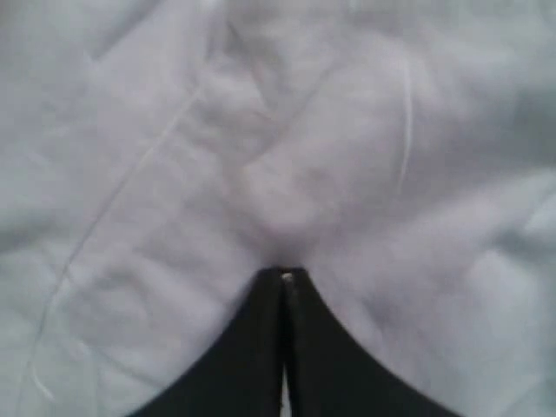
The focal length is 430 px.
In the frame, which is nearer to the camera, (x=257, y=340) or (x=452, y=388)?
(x=257, y=340)

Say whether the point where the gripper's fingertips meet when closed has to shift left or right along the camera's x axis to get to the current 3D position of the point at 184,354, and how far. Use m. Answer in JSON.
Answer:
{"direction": "left", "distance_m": 0.025}

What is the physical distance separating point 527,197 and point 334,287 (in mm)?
55

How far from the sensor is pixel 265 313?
9.2cm

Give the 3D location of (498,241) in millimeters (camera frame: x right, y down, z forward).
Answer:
(59, 14, 114)

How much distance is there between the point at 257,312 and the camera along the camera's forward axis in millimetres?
92

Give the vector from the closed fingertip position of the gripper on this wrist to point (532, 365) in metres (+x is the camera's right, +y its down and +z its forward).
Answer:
(0.072, 0.019, 0.004)

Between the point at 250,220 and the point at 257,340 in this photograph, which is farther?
the point at 250,220

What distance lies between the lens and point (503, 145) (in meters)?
0.11

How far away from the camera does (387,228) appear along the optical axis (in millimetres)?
111

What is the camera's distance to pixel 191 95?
0.10m

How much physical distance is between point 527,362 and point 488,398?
0.050ft

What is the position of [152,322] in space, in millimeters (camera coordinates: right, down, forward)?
(-31, 34, 109)

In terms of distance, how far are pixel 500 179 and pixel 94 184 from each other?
0.331ft

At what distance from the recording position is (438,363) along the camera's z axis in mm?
120

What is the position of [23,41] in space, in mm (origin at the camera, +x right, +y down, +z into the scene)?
(-54, -32, 93)

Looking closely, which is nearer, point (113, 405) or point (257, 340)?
point (257, 340)

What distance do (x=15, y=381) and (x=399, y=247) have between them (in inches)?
4.08

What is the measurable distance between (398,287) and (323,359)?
0.05 meters

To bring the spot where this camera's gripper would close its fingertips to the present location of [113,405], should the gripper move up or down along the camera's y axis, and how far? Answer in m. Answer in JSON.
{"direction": "down", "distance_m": 0.025}

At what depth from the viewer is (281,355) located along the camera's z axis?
98 mm

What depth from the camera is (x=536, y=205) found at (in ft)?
0.37

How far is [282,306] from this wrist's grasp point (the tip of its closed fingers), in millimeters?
22

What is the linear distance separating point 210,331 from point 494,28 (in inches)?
4.02

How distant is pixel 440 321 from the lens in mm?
117
